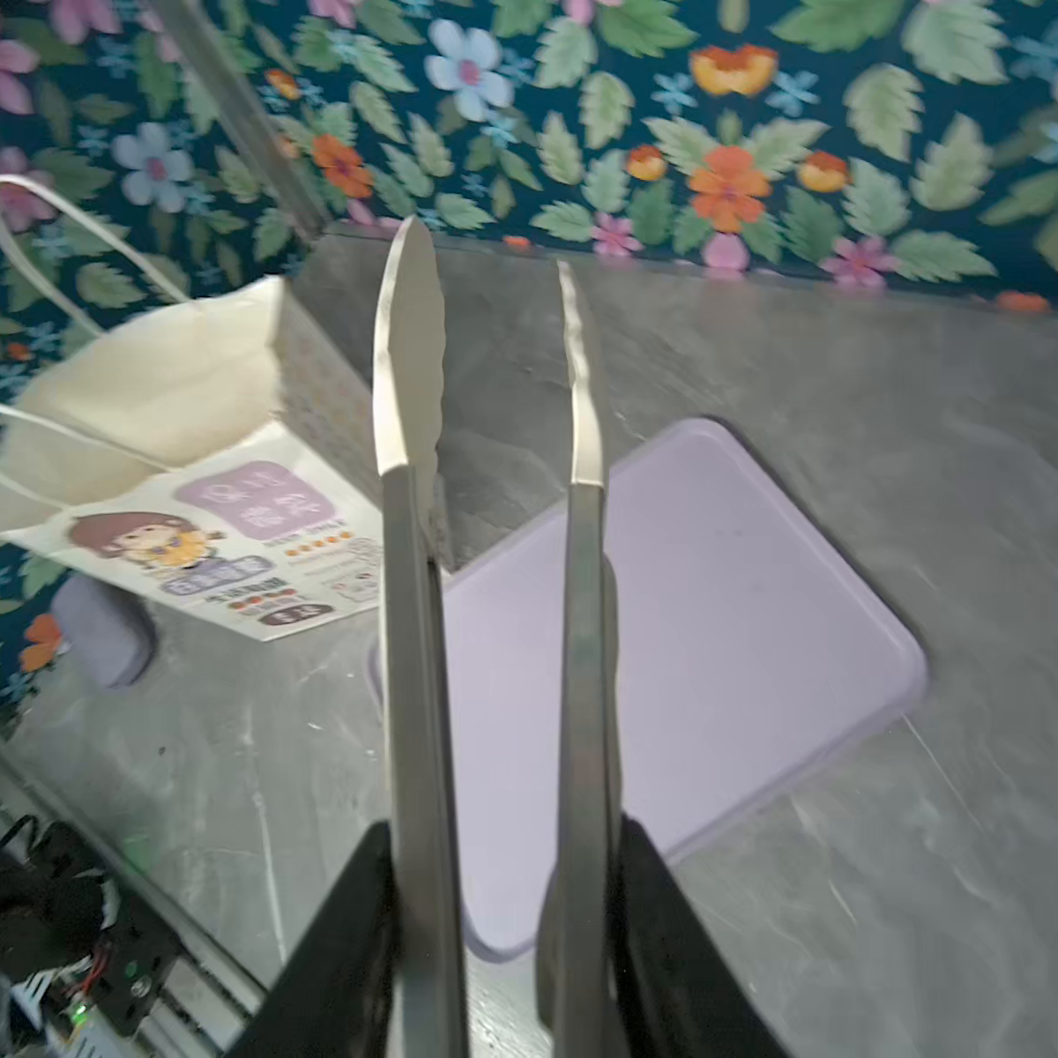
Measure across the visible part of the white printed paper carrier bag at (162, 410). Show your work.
Actual size: about 19.9 cm
Endpoints: (97, 577), (205, 300)
Size in the image = sqrt((205 - 97)^2 + (577 - 300)^2) = 297 px
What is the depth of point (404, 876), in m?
0.075
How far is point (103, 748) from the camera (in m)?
0.604
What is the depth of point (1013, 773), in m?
0.377
